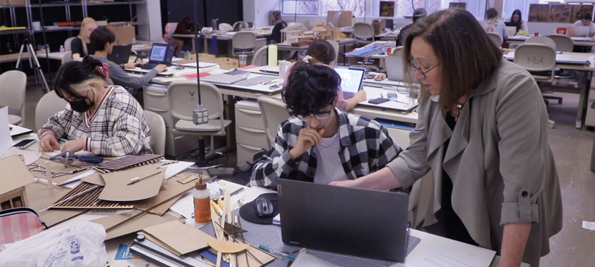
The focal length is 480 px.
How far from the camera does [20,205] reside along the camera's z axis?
146 centimetres

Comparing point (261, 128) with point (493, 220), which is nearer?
point (493, 220)

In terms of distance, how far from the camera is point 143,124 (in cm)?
238

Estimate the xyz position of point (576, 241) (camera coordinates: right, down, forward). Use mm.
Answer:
(1536, 596, 2674)

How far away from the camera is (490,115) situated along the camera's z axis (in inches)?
48.3

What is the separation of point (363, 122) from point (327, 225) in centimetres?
65

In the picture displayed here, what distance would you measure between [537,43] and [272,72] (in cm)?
306

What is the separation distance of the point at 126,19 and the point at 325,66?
8.50 metres

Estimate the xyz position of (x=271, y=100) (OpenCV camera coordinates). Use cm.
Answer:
(-16, -20, 301)

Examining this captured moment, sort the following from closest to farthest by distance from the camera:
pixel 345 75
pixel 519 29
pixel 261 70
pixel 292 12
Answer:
1. pixel 345 75
2. pixel 261 70
3. pixel 519 29
4. pixel 292 12

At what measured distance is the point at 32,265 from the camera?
3.75 feet

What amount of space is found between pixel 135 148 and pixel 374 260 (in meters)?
1.38

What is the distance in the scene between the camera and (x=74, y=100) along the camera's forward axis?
2207 millimetres

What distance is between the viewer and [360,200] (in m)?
1.21

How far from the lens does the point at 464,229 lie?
1.52 meters

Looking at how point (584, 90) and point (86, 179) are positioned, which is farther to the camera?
point (584, 90)

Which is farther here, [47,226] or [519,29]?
[519,29]

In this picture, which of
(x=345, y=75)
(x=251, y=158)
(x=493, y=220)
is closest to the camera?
(x=493, y=220)

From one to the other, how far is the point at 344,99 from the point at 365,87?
0.57 meters

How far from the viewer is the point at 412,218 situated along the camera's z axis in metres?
2.01

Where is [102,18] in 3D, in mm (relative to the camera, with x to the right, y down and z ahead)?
(-3556, -2107, 8859)

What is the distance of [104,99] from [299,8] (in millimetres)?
10685

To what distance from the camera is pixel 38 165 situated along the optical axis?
2.04 meters
